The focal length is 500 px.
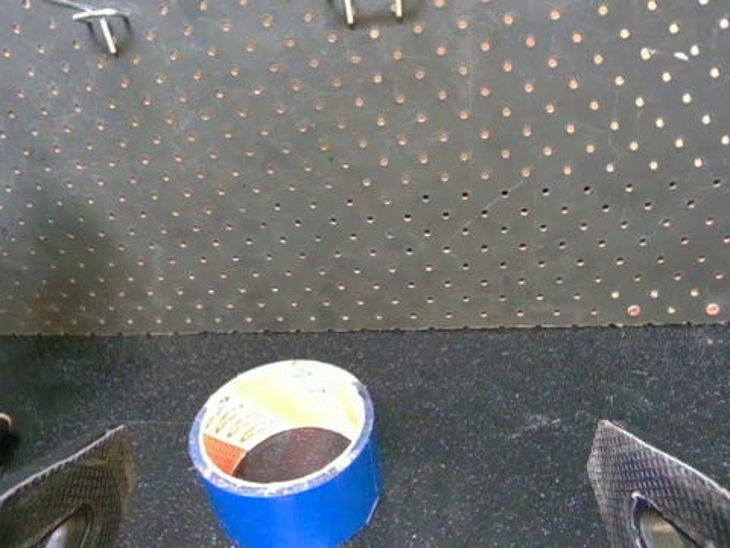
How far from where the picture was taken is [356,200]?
33.8cm

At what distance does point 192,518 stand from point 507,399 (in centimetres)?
19.1

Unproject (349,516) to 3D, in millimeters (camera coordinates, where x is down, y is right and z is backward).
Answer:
(114, -7, -232)

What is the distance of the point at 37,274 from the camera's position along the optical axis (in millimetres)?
401

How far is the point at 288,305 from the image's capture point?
382mm

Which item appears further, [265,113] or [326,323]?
[326,323]

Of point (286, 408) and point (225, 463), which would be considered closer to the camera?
point (225, 463)

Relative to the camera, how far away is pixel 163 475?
0.284 meters

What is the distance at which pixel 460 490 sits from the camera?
0.254 meters

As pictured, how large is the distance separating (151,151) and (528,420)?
11.84 inches

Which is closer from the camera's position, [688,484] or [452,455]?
[688,484]

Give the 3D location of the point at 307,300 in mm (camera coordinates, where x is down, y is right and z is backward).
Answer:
(20, -43, -378)

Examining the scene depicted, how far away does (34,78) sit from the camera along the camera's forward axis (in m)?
0.331

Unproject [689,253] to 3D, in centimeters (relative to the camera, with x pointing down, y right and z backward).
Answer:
(-1.3, 21.1, -32.2)

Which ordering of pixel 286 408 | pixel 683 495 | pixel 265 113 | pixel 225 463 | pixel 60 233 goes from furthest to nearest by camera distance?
pixel 60 233 → pixel 265 113 → pixel 286 408 → pixel 225 463 → pixel 683 495

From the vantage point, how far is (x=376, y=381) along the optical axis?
0.332 meters

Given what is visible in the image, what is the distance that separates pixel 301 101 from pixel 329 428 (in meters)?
0.203

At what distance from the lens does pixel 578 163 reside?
308 mm

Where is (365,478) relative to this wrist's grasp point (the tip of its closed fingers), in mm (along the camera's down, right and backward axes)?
(66, 1, -138)

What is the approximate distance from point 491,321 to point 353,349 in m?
0.103

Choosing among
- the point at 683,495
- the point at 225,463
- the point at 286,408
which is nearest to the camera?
the point at 683,495

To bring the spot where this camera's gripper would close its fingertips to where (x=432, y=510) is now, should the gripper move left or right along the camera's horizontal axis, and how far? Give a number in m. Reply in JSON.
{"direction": "right", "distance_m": 0.034}

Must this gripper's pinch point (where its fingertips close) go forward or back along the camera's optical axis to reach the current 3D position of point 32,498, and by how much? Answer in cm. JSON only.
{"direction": "back", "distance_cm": 3.0}

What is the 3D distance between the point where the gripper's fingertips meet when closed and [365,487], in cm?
15.6

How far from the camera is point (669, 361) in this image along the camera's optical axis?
1.039ft

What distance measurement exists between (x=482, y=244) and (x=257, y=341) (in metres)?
0.185

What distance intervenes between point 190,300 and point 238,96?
0.164m
